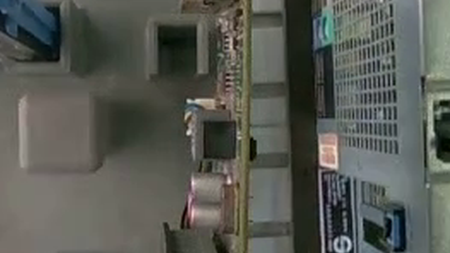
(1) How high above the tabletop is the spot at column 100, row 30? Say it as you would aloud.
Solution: zero centimetres
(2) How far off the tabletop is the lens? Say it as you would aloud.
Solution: thirty-eight centimetres
